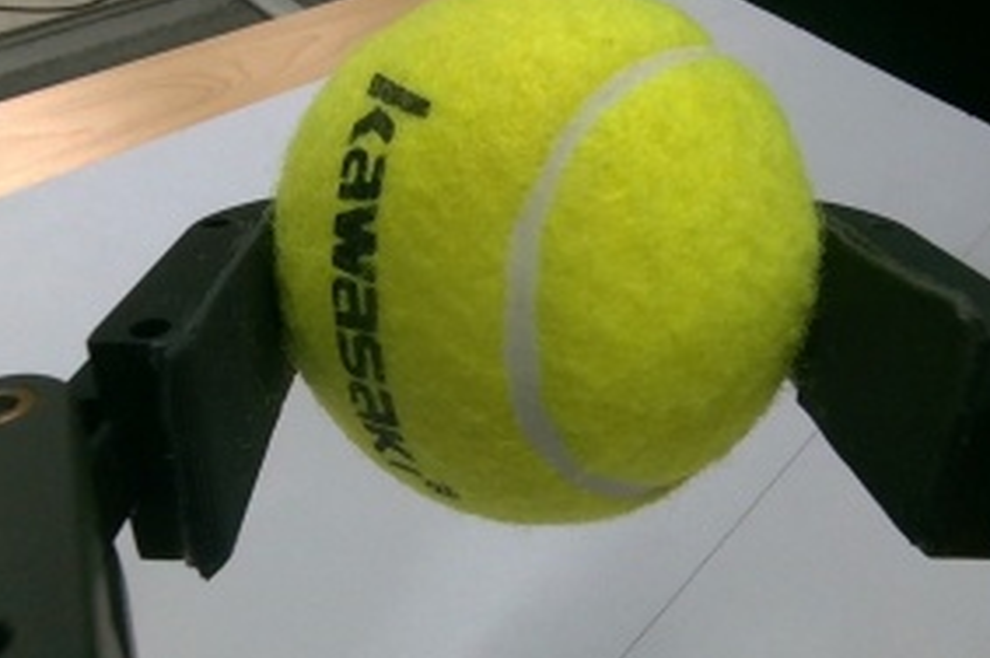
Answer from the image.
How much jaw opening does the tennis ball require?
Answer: 0.054 m
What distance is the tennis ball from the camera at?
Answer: 0.064 m
